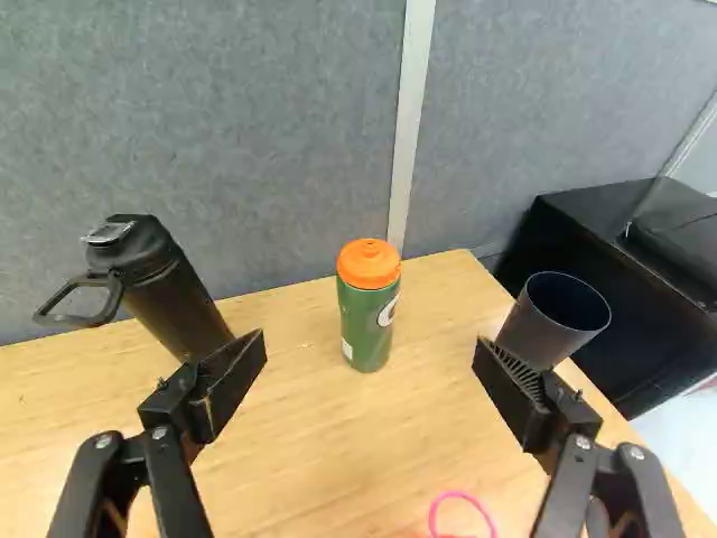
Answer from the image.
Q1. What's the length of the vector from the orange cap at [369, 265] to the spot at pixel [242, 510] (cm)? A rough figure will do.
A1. approx. 31 cm

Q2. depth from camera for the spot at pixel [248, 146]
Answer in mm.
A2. approx. 376 mm

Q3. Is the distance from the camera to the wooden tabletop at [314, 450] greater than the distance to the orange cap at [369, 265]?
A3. yes

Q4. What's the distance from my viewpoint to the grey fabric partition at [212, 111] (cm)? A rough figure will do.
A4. approx. 34 cm

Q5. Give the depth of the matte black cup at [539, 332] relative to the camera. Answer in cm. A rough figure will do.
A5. approx. 30 cm

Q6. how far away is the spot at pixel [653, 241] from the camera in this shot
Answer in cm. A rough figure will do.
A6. approx. 46 cm

